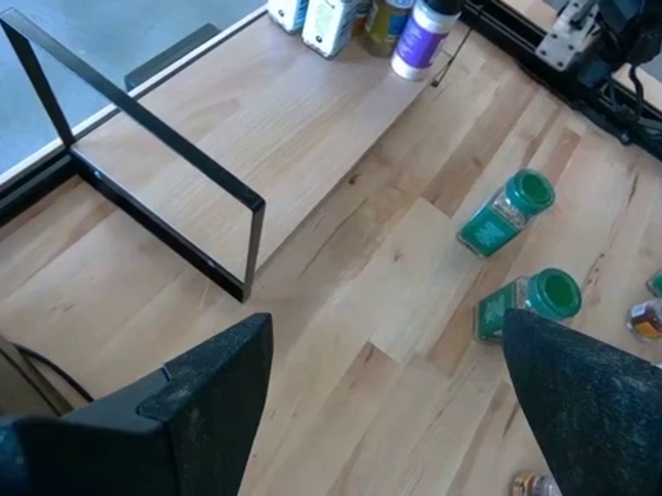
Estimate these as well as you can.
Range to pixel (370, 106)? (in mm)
494 millimetres.
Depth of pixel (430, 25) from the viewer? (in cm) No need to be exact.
46 centimetres.
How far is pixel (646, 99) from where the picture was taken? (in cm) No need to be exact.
68 centimetres.
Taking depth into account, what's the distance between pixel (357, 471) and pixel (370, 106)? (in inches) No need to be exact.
14 inches.
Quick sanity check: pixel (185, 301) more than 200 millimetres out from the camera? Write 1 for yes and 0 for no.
1
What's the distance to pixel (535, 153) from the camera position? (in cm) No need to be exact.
59 centimetres.
